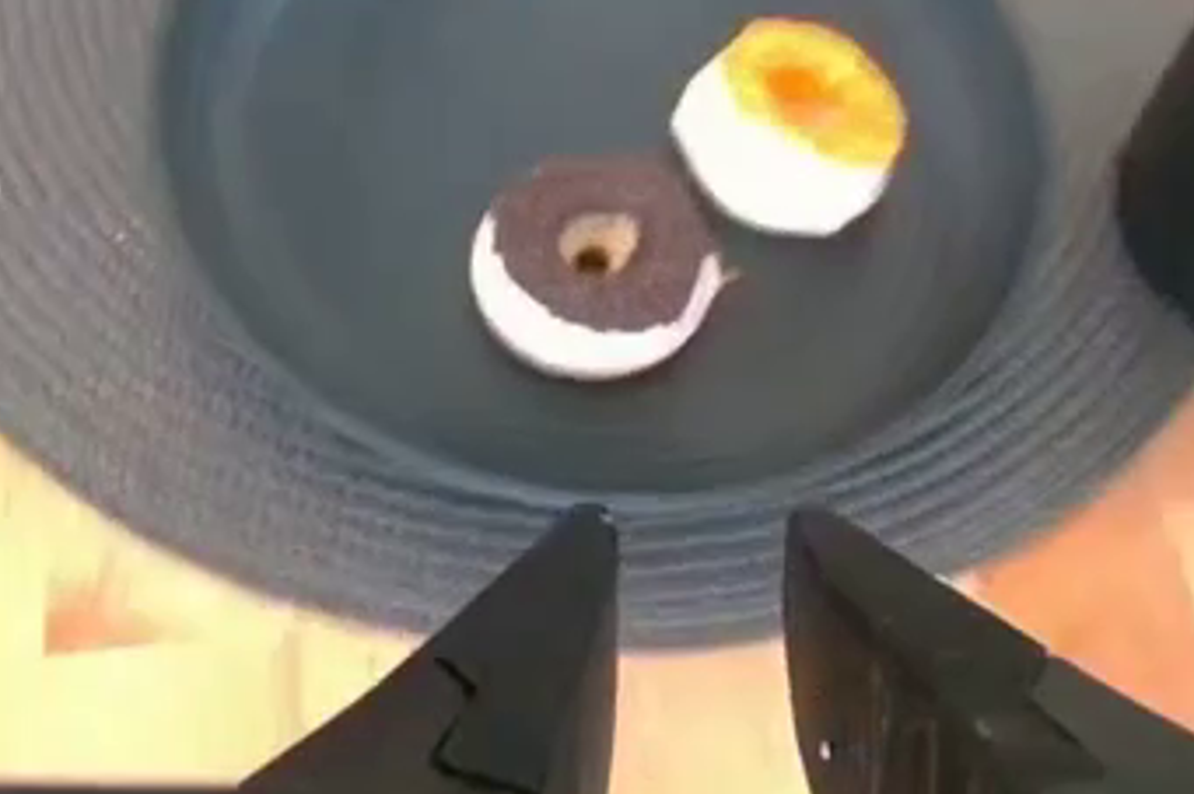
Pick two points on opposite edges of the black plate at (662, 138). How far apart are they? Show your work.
Real size ≈ 19.1 cm
Edges: (166, 138), (1041, 138)
Size in pixels = 1041 − 166 = 875 px
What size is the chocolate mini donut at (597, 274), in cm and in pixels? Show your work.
Real size ≈ 4.9 cm
Edges: (486, 315), (700, 220)
Size in pixels = √((700 − 486)² + (315 − 220)²) = 234 px
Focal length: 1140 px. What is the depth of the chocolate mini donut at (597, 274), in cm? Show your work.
Distance = focal length × real size / size in pixels = 1140 × 4.9 / 234 = 23.9 cm
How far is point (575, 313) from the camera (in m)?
0.228
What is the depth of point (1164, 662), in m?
0.238
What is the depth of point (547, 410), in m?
0.235
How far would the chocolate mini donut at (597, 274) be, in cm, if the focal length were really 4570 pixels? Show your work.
Distance = focal length × real size / size in pixels = 4570 × 4.9 / 234 = 95.7 cm
